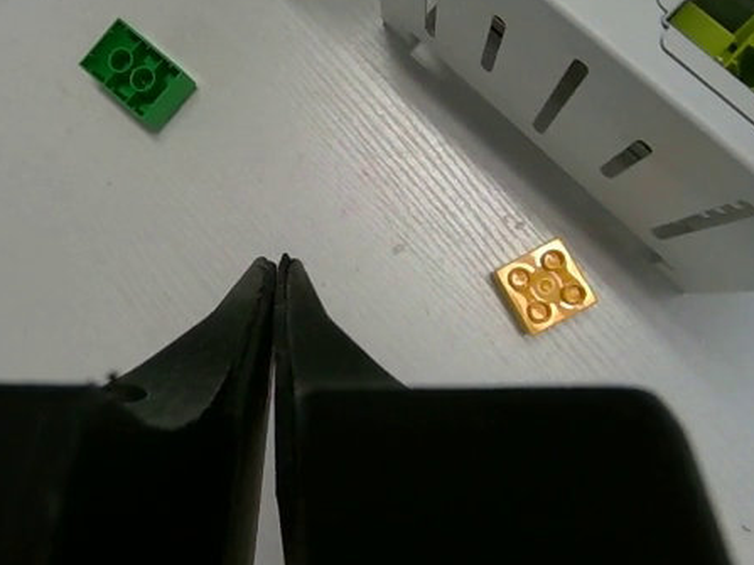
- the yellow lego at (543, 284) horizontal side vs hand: right
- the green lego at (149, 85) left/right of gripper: left
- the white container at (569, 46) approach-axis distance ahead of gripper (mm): 80
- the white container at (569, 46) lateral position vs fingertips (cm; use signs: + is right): 8.5
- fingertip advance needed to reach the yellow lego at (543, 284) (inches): 2.7
